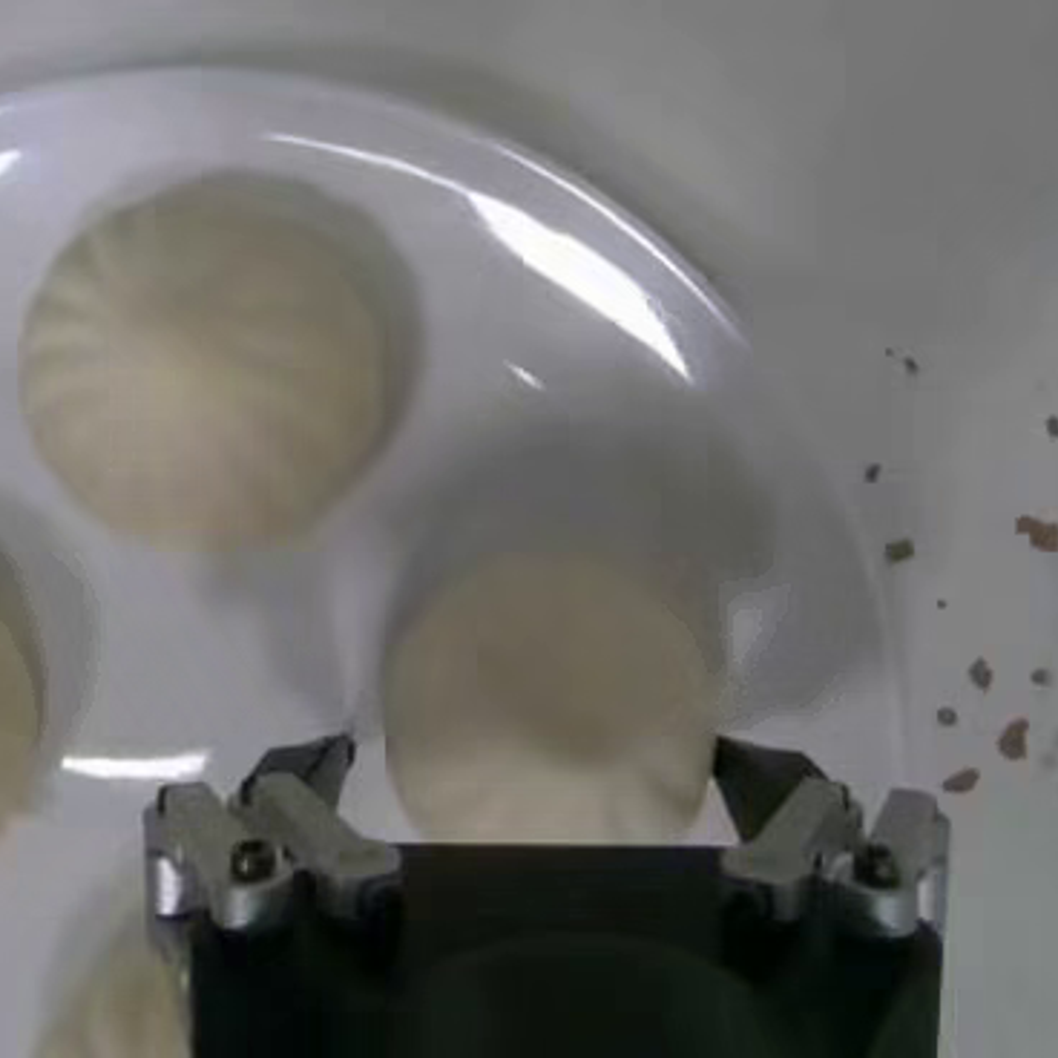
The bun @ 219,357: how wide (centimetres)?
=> around 9.0 centimetres
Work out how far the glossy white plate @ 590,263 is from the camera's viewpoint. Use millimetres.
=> around 223 millimetres
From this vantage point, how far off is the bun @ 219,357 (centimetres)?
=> around 20.8 centimetres
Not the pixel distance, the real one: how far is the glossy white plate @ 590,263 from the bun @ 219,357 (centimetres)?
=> around 8.9 centimetres
